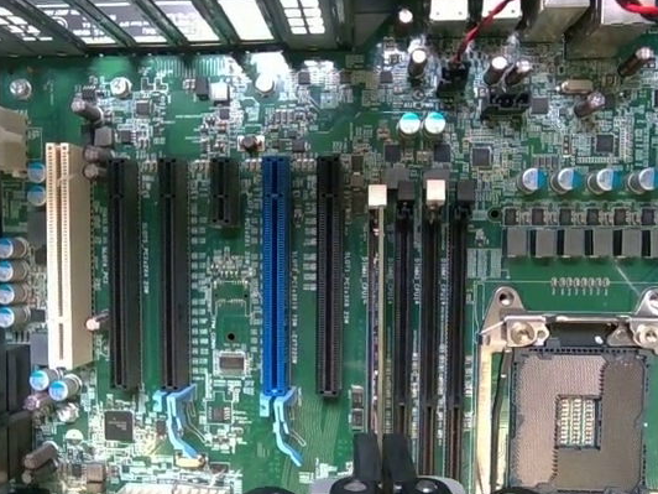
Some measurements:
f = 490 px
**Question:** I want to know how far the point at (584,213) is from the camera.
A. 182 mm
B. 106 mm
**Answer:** A.

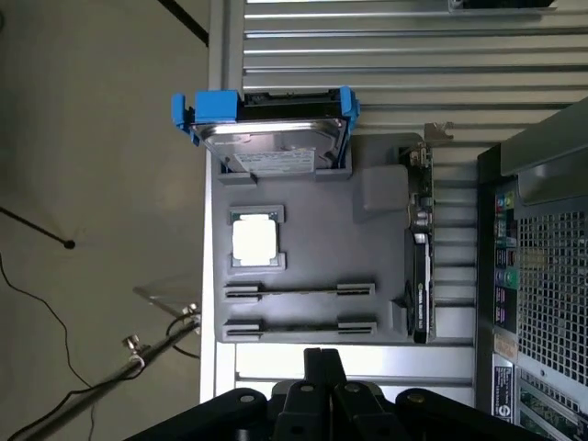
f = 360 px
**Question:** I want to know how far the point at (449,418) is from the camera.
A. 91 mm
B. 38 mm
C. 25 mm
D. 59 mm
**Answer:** A.

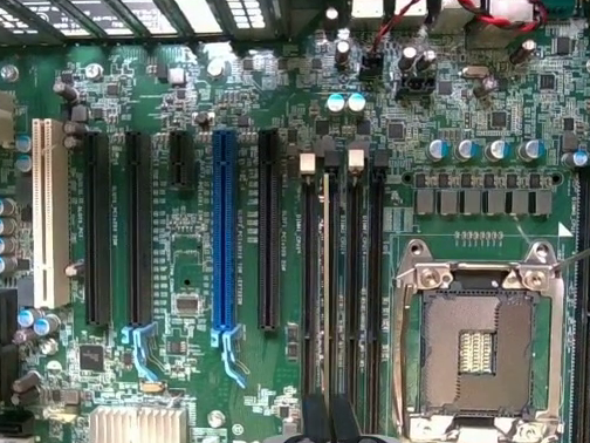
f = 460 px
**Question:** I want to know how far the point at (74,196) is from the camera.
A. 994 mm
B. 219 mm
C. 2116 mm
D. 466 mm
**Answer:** B.

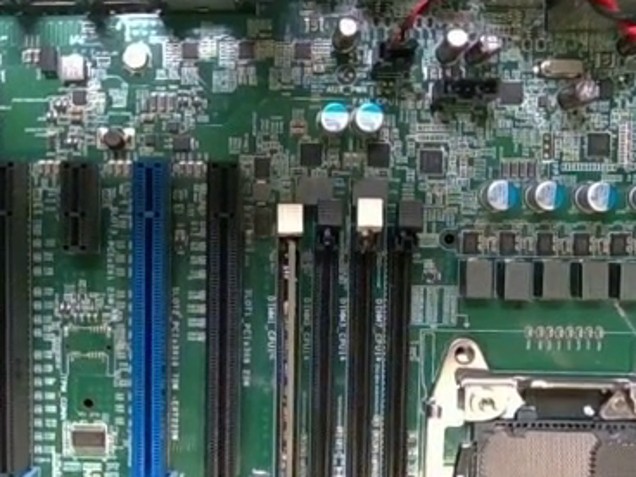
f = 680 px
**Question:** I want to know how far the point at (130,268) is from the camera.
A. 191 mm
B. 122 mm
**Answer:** A.

